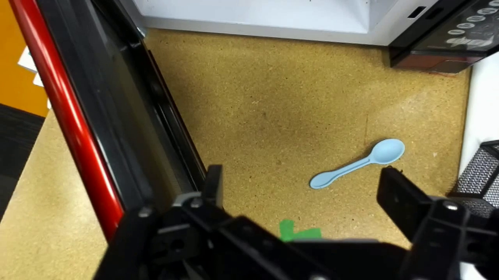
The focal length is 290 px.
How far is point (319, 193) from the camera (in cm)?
40.3
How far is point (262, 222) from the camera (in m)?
0.395
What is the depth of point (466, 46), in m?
0.335
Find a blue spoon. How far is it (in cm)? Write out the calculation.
Position in the image: (387, 152)
Endpoints: (313, 188), (403, 143)
Size in pixels = sqrt((403 - 313)^2 + (188 - 143)^2) = 101 px
True size ≈ 14.3 cm
Distance = focal length * true size / size in pixels = 290 * 14.3 / 101 = 41.1 cm
